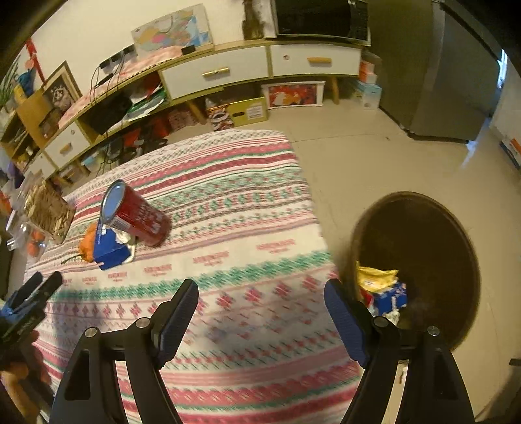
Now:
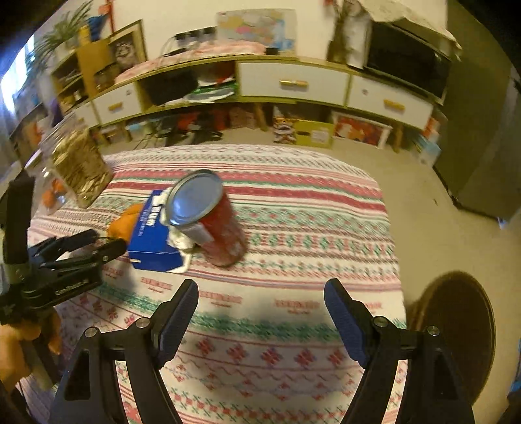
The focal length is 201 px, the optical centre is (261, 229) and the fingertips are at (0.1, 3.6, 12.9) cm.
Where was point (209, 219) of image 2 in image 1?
[123, 212]
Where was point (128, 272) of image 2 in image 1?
[99, 275]
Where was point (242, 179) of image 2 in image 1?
[164, 175]
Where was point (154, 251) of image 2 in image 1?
[110, 251]
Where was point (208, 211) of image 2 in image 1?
[119, 207]
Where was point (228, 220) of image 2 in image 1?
[138, 208]
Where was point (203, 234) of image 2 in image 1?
[123, 224]
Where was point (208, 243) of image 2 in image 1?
[129, 228]
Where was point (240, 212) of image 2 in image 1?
[163, 201]
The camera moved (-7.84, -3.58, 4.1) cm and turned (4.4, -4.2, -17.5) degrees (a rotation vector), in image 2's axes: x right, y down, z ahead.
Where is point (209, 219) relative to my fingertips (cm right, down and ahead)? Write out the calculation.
In image 1: (123, 212)
Lens distortion: too large to triangulate
Depth ≈ 12.9 cm
Right of the camera = (x - centre x) * depth / focal length = (209 - 261) * 12.9 / 201 = -3.3 cm
Down from the camera = (y - centre y) * depth / focal length = (219 - 229) * 12.9 / 201 = -0.6 cm
Offset = (right, down, depth) - fingertips = (-3.3, -0.6, 12.9) - (0.1, 3.6, 12.9) = (-3.4, -4.2, 0.0) cm
Would the fingertips close on that exact spot? no
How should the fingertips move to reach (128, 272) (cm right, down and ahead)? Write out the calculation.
In image 1: (99, 275)
Lens distortion: too large to triangulate
Depth ≈ 18.4 cm
Right of the camera ≈ -14.9 cm
Down from the camera ≈ 4.8 cm
Offset = (right, down, depth) - fingertips = (-14.9, 4.8, 18.4) - (0.1, 3.6, 12.9) = (-15.0, 1.2, 5.5) cm
Would the fingertips close on that exact spot? no
